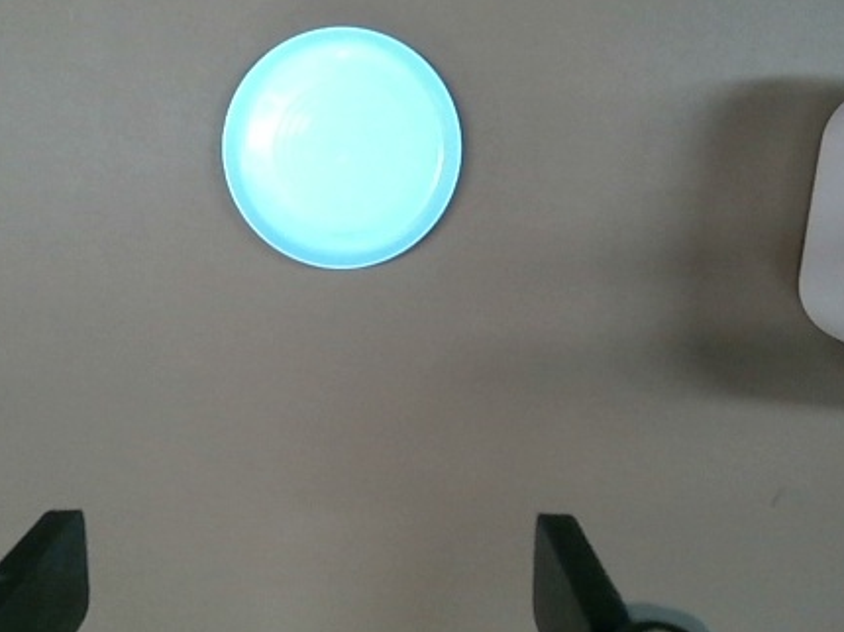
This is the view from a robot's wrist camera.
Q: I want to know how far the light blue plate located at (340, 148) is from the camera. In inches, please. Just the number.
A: 23.7
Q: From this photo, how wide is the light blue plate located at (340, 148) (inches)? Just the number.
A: 7.3
